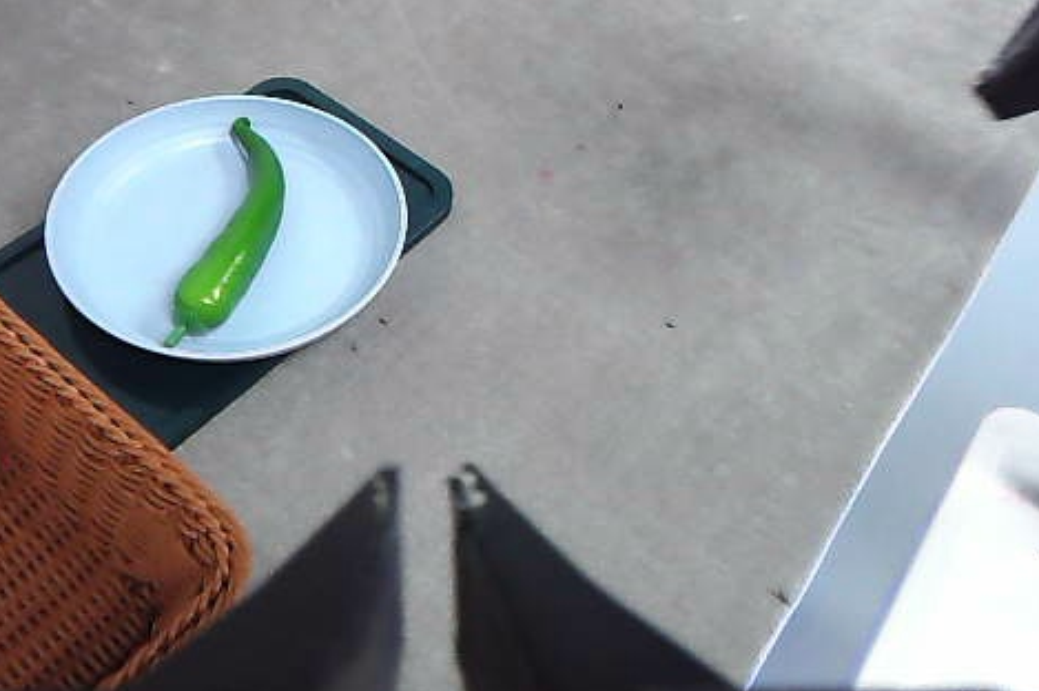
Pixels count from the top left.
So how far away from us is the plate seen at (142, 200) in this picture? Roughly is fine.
595 mm
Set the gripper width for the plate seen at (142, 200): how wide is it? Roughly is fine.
198 mm
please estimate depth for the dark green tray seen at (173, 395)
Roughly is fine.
516 mm
